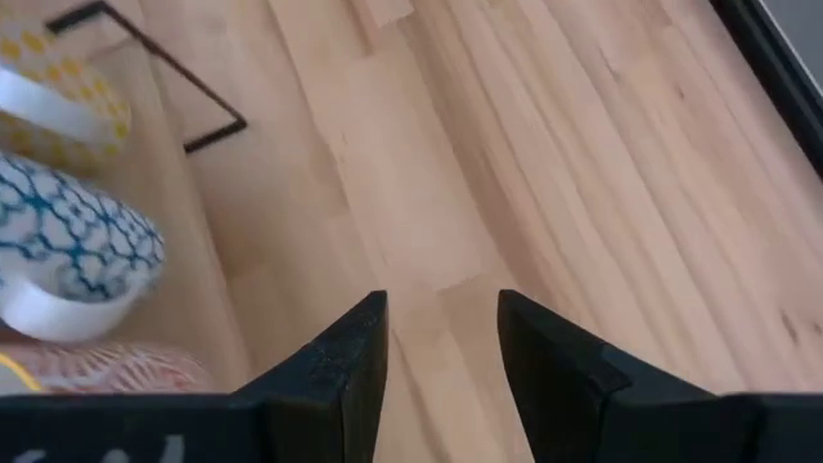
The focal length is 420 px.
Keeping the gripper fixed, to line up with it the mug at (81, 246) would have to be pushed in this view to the right.
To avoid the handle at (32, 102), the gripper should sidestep right.
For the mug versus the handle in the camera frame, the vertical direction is down.
